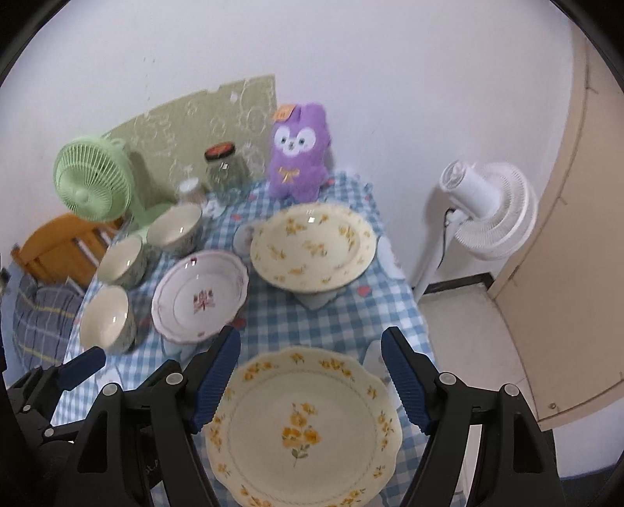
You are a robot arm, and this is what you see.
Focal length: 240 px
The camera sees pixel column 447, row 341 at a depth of 98.1 cm.
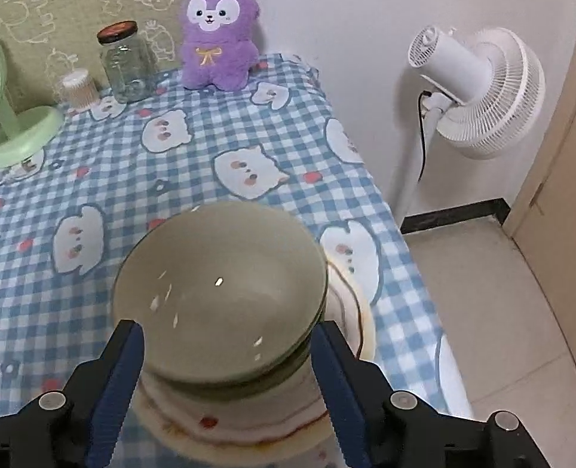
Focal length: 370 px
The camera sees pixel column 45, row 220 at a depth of 41.2 cm.
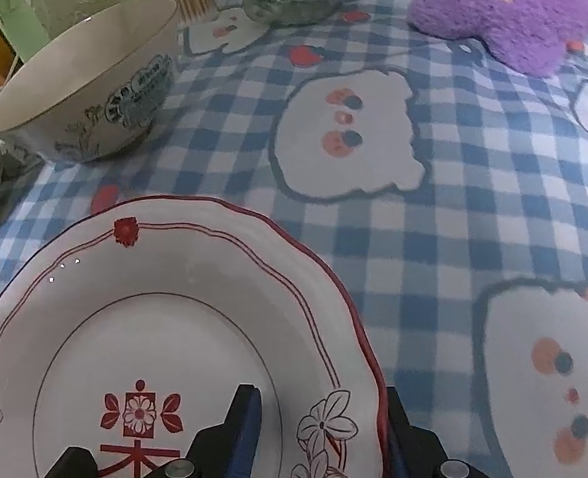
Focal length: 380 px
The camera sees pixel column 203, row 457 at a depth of 7.7 cm.
